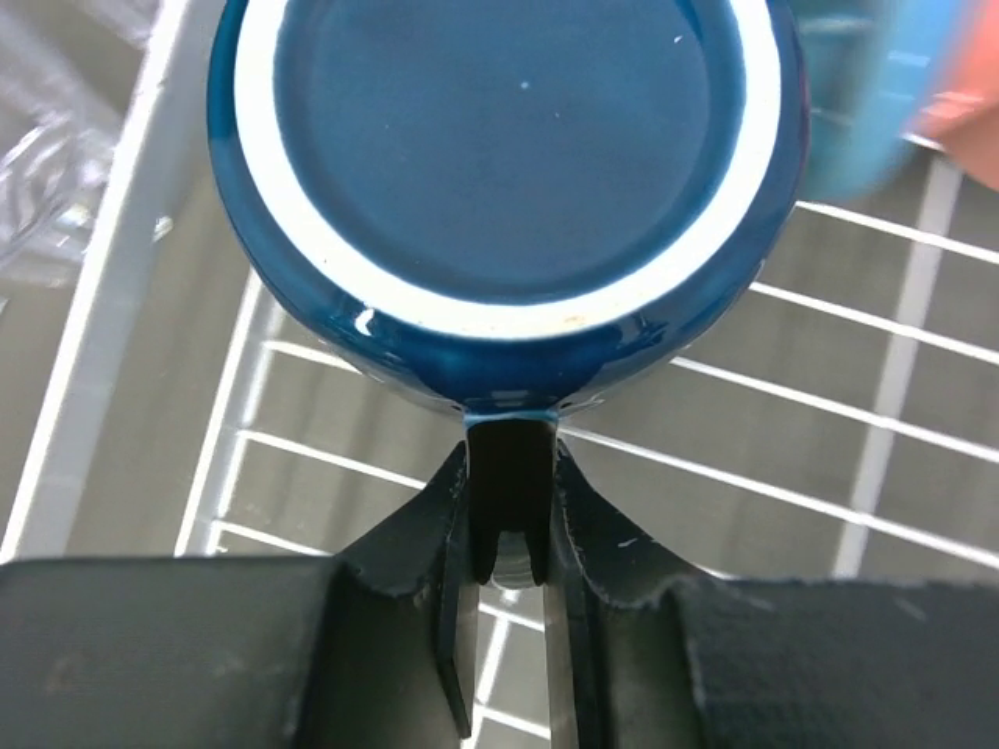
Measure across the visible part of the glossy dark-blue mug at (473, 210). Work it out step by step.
Real size ~ 7.4 cm
Endpoints: (227, 210), (790, 210)
Size in pixels = 790 - 227 = 563 px
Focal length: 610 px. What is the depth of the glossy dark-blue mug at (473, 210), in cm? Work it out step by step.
Depth = focal length * real size / size in pixels = 610 * 7.4 / 563 = 8.0 cm
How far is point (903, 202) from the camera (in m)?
0.210
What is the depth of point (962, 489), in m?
0.204
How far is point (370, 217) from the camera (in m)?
0.077
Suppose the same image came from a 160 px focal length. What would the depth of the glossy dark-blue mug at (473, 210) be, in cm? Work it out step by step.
Depth = focal length * real size / size in pixels = 160 * 7.4 / 563 = 2.1 cm
